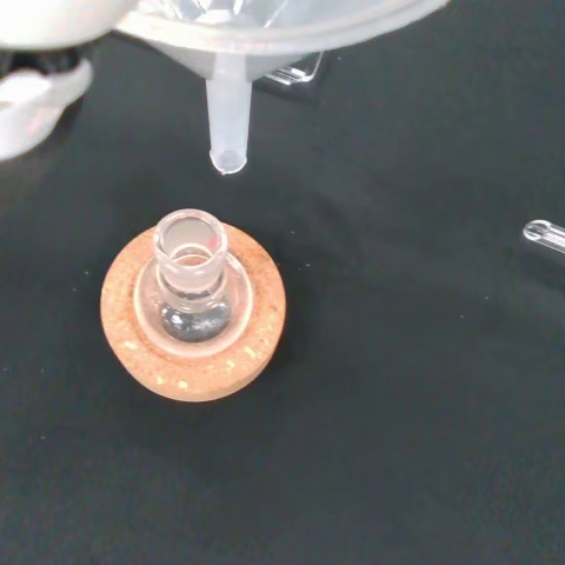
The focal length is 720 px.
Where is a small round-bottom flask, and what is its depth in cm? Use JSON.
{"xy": [193, 291], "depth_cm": 27.1}
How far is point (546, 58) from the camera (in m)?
0.406
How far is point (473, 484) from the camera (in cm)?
32.9
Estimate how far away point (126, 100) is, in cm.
36.3
